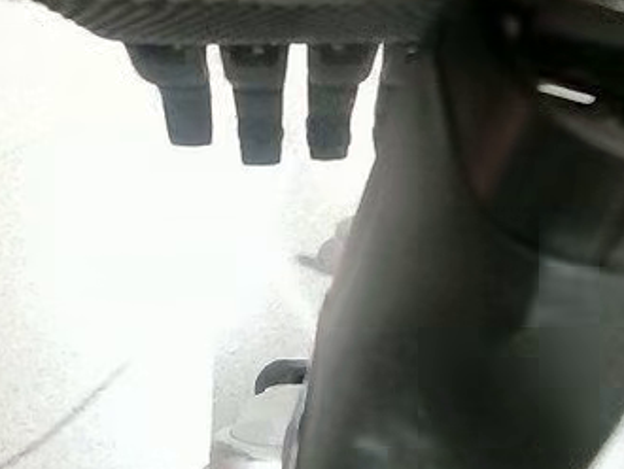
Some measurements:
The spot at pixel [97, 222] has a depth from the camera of 25.5 inches.
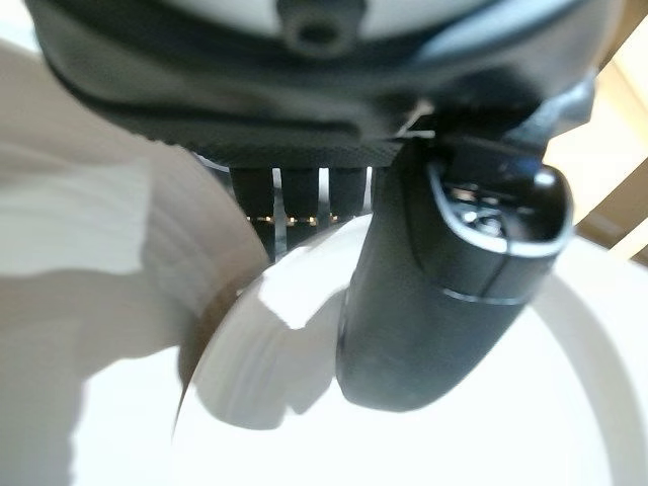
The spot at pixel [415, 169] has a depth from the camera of 2.3 inches.
